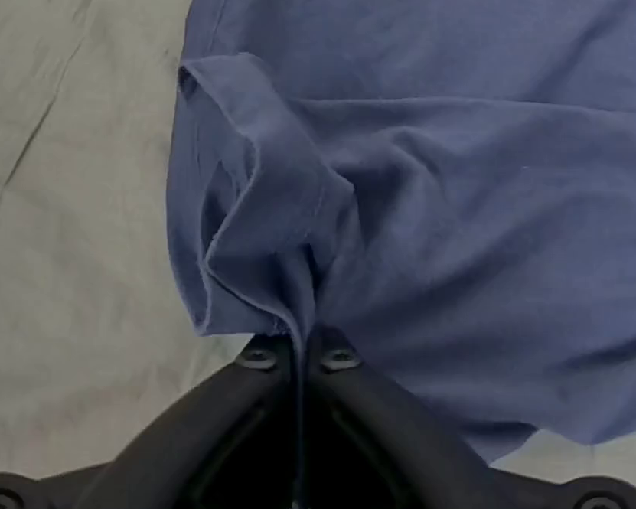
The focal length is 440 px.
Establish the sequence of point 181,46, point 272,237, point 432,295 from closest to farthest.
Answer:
point 272,237
point 432,295
point 181,46

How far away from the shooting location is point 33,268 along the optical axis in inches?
5.68

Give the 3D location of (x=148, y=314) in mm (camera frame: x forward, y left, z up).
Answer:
(144, 57, -23)

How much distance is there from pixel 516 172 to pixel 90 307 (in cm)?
16.4

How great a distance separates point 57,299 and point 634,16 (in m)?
0.326

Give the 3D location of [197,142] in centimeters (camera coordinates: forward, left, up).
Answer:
(15.0, 4.4, 4.0)

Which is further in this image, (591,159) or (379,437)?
(591,159)

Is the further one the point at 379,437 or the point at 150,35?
the point at 150,35

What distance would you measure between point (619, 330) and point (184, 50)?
20.9 cm

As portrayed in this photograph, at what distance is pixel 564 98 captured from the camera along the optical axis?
16.9 cm

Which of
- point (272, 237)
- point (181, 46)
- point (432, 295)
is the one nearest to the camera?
point (272, 237)

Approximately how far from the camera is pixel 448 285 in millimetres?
140

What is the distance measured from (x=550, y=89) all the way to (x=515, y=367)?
12.2 centimetres

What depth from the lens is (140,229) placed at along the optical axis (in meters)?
0.151

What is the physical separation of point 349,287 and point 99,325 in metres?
0.087

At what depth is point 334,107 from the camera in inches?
6.20

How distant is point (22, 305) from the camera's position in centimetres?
14.1

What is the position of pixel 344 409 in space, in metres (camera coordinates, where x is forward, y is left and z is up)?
(0.080, -0.005, -0.029)

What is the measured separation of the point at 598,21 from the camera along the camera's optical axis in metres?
0.184

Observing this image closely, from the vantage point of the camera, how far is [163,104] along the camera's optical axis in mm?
164

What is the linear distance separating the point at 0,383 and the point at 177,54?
0.511ft

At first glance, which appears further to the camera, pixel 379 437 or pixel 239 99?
pixel 239 99

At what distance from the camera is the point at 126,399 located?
136 mm
